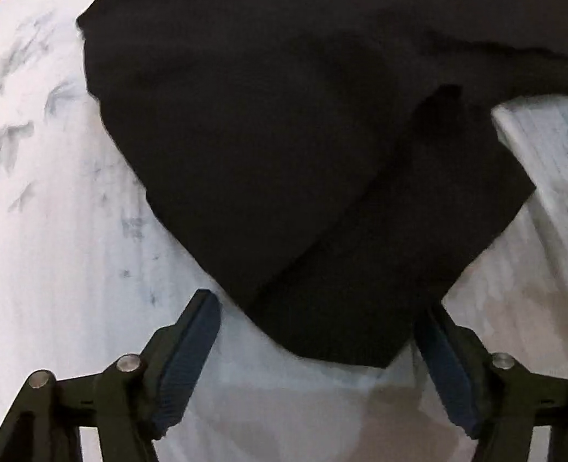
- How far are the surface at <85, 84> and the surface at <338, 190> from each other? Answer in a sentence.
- The actual distance between the surface at <85, 84> and the surface at <338, 190> is close to 6.9 inches.
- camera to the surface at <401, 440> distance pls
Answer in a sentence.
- The camera sees the surface at <401, 440> at a depth of 3.9 inches.
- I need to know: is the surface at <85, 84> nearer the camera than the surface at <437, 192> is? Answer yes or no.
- no
